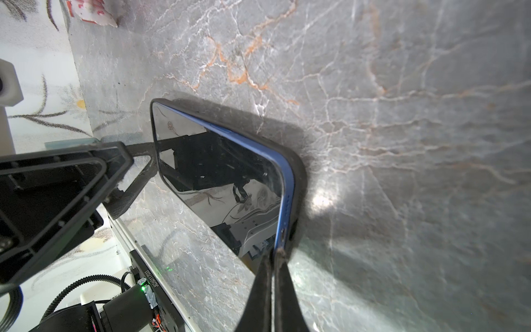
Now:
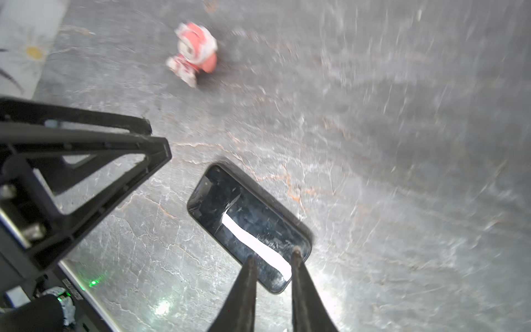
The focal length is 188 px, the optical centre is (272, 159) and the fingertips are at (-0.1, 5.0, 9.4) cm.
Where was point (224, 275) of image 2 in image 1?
[219, 246]
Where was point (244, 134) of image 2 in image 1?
[162, 37]
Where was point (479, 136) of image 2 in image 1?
out of view
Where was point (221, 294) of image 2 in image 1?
[226, 272]
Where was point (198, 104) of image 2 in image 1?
[128, 46]
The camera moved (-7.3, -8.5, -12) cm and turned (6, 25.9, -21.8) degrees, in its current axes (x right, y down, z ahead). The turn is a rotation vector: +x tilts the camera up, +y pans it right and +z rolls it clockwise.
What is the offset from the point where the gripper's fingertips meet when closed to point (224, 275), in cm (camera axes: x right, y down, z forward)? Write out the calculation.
In image 1: (219, 246)
Lens distortion: small
With the camera's turn undone = (219, 246) rotated by (-6, -25.9, 21.8) degrees = (47, 250)
Disparity in x = 47 - 224 = -177 px
Pixels from centre = 47 - 272 = -225 px
Depth = (focal length * move right - pixels from centre * move ahead) / disparity = (188 * (-7.3) - (-225) * (-12)) / (-177) = (-1372.4 - 2700) / (-177) = -4072.4 / (-177) = 23.0 cm
Right of the camera: about -5.9 cm
Down from the camera: about 13.4 cm
Offset = (right, down, depth) - fingertips = (-5.9, 13.4, 23.0) - (-0.1, 5.0, 9.4) = (-5.8, 8.4, 13.6) cm
Between the fingers? no
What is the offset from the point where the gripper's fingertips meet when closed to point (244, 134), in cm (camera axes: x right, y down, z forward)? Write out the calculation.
In image 1: (162, 37)
Lens distortion: small
With the camera's turn undone = (162, 37) rotated by (-6, -25.9, 21.8) degrees = (99, -37)
Disparity in y = -37 - 134 = -171 px
Pixels from centre = -37 - 159 = -196 px
Depth = (focal length * move down - pixels from centre * move ahead) / disparity = (188 * (-8.5) - (-196) * (-12)) / (-171) = (-1598 - 2352) / (-171) = -3950 / (-171) = 23.1 cm
Right of the camera: about -3.4 cm
Down from the camera: about -2.8 cm
Offset = (right, down, depth) - fingertips = (-3.4, -2.8, 23.1) - (-0.1, 5.0, 9.4) = (-3.3, -7.8, 13.7) cm
Between the fingers? no
